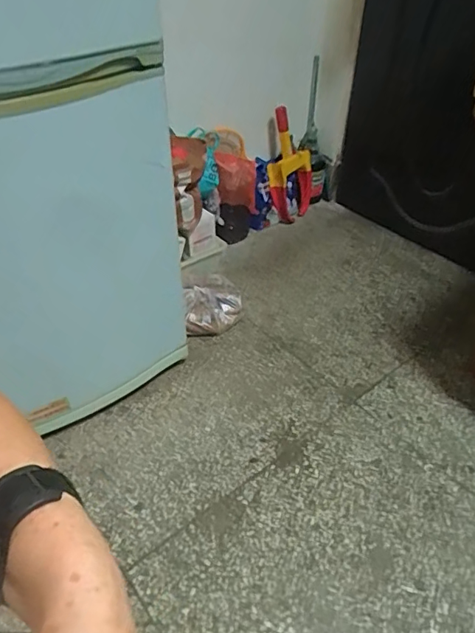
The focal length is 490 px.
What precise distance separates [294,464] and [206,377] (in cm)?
34.7

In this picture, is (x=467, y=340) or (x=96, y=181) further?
(x=467, y=340)

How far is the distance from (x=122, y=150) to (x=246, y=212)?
80.3 cm

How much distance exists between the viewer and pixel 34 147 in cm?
115.4

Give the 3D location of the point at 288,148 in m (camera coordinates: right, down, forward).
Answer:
(0.176, -0.576, 1.694)

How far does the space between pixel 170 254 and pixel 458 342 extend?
85.4cm

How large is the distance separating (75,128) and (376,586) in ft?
3.748

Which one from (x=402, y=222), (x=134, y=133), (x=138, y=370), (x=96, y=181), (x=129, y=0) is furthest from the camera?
(x=402, y=222)

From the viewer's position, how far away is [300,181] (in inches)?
71.92

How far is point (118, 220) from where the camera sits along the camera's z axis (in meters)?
1.168

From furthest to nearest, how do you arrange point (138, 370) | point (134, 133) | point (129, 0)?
1. point (138, 370)
2. point (134, 133)
3. point (129, 0)

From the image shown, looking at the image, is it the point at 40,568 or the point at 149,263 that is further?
the point at 149,263

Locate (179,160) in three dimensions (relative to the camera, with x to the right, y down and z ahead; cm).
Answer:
(-16.1, -43.4, 137.1)

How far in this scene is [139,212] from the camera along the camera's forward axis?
1.134 metres

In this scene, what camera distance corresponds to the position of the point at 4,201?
124.2cm

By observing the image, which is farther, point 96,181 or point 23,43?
point 96,181

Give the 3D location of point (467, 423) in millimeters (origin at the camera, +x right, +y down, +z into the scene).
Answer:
(578, 269, 1237)

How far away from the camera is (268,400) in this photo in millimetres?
1301

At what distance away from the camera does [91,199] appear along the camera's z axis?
3.821 ft

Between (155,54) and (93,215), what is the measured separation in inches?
17.04

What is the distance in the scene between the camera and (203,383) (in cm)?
135.4

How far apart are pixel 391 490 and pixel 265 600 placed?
1.218ft

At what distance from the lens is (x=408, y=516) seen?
107.4 cm
